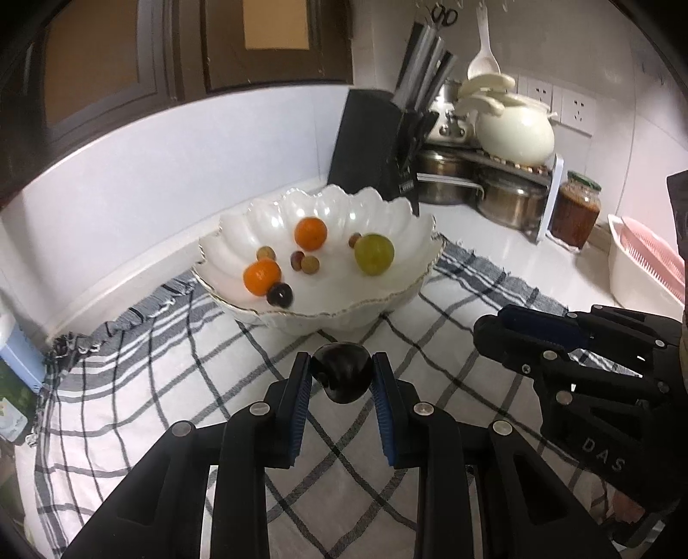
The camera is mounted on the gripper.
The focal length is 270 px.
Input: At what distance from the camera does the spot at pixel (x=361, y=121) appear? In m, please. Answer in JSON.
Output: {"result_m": 0.337}
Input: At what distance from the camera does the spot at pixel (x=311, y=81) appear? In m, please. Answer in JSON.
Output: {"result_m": 0.427}
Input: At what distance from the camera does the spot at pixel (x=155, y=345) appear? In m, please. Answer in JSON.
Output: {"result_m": 0.256}
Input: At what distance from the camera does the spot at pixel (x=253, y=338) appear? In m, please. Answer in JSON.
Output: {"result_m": 0.264}
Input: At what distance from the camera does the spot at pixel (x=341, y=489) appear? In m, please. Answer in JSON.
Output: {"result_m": 0.151}
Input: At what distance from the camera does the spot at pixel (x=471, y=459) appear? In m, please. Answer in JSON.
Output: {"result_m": 0.061}
